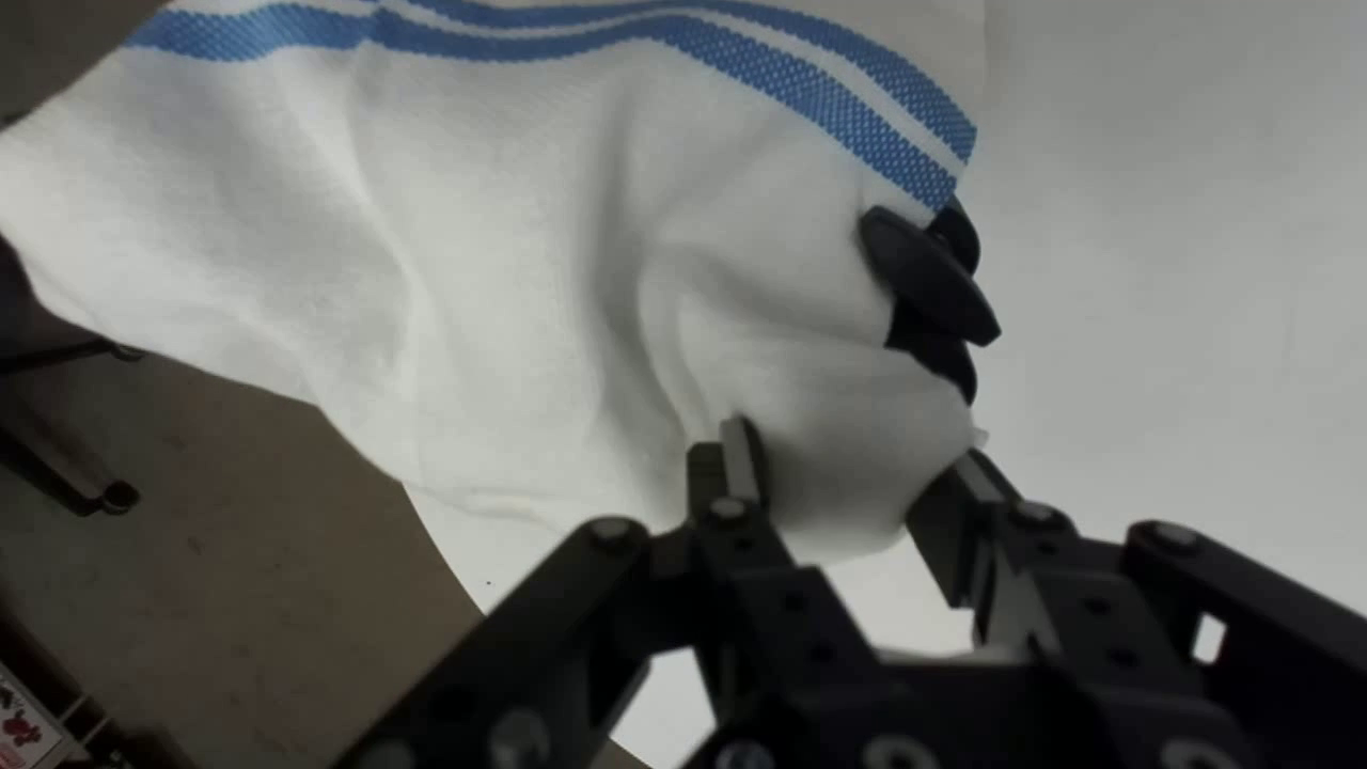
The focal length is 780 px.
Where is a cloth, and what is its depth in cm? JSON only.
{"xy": [467, 217], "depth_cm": 15.5}
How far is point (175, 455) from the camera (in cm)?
162.7
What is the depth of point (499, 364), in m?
0.165
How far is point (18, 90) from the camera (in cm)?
136.0
